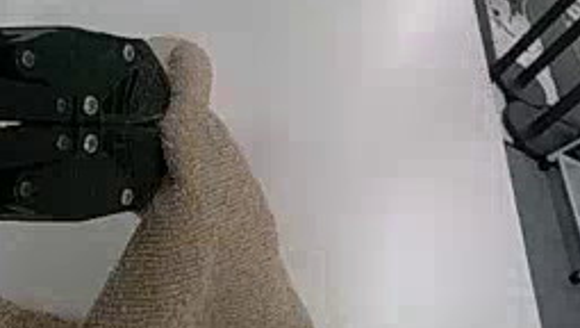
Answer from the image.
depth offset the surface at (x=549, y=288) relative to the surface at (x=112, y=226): 1.318m
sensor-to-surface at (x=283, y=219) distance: 0.344m
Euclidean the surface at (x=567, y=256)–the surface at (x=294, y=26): 1.707m
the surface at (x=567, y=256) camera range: 1.749m
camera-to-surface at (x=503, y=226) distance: 0.429m
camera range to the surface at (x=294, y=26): 0.462m
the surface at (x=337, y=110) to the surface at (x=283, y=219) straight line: 0.124m
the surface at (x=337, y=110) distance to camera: 0.423m
